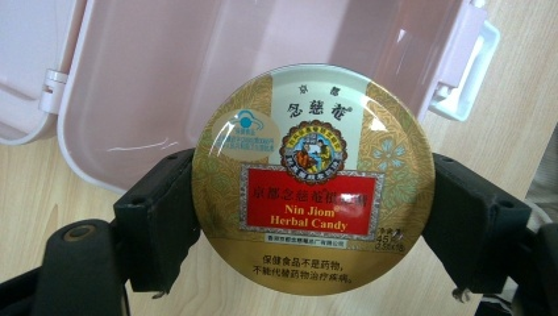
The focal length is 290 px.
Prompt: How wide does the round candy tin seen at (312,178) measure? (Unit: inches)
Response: about 2.7in

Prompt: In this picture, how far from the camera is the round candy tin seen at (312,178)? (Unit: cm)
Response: about 8.0cm

